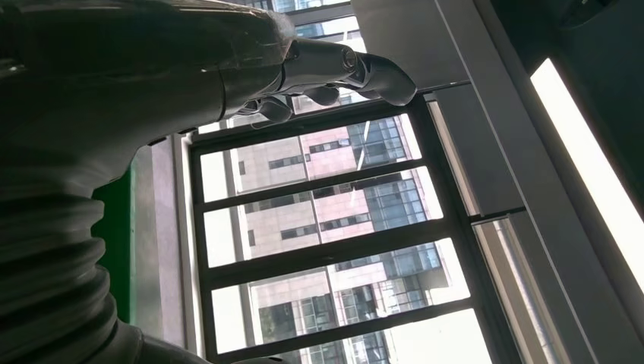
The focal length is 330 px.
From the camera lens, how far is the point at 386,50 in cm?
337.4
